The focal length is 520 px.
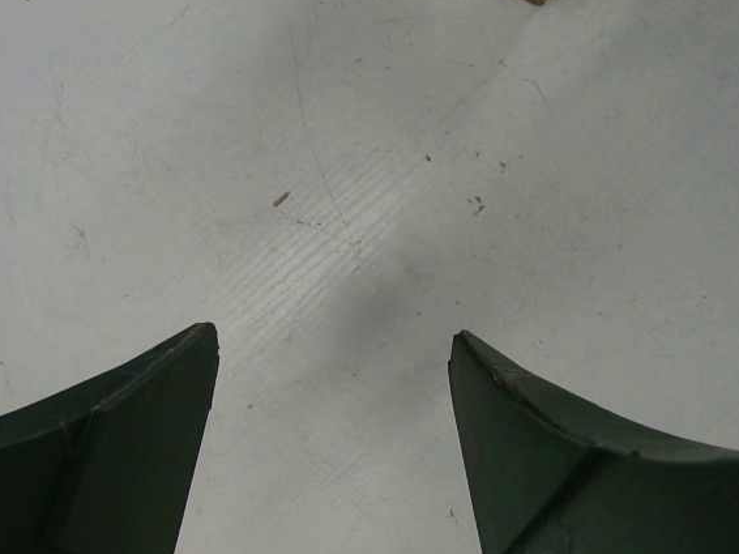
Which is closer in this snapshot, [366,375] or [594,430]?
[594,430]

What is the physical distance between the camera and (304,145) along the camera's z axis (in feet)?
0.969

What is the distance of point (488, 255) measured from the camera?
0.968 feet

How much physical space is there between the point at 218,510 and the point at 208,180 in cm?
19.8

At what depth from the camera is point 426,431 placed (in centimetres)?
30.0

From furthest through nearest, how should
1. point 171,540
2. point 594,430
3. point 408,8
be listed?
point 408,8, point 171,540, point 594,430

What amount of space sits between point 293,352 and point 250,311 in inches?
1.37

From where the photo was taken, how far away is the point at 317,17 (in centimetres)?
29.2

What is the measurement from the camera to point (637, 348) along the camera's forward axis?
29.5 centimetres

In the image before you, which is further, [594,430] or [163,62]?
[163,62]

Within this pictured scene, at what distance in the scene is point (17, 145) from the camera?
299 millimetres

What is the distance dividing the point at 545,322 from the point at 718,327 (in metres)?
0.097

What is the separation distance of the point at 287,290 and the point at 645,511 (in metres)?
0.258

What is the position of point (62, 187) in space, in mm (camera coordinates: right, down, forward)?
(-185, -54, 300)

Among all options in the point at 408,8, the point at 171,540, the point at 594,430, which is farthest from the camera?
the point at 408,8

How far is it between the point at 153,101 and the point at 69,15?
0.073 meters

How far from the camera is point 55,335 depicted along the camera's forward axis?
0.303m

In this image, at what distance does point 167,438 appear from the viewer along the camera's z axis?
0.361 ft

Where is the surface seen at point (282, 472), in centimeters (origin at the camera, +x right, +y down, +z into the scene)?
(-5.2, 11.7, 30.3)

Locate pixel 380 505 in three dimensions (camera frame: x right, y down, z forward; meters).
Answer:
(0.007, 0.135, 0.302)

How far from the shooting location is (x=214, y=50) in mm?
294

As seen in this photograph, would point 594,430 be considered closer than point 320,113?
Yes
